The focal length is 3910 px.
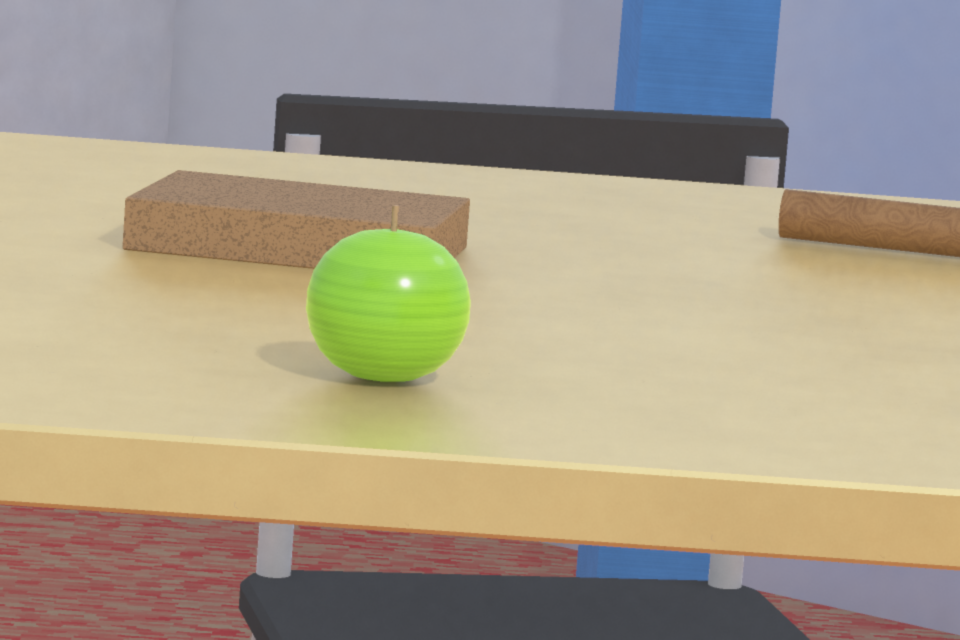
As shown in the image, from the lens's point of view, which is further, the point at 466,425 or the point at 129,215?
the point at 129,215

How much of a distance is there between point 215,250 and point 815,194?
34.9 centimetres

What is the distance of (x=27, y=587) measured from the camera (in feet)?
16.182

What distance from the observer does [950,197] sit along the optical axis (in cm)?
499.6

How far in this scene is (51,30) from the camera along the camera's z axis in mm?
5426

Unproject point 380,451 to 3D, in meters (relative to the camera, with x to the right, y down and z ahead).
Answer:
(-0.036, 0.047, 1.410)

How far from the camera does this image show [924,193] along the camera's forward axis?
5.016 meters

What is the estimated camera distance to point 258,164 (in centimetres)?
212.6

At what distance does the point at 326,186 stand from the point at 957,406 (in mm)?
419

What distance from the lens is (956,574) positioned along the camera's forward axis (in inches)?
198.70

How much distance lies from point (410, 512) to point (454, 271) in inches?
5.65

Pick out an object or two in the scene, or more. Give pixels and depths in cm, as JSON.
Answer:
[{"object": "box", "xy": [277, 218], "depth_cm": 179.3}]

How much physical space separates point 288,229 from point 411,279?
0.292m

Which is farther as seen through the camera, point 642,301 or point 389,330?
point 642,301

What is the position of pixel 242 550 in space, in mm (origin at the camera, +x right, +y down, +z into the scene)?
(-317, 307, 5216)

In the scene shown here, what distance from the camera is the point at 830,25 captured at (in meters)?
5.066

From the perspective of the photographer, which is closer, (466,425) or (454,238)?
(466,425)

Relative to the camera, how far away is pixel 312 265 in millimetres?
1794
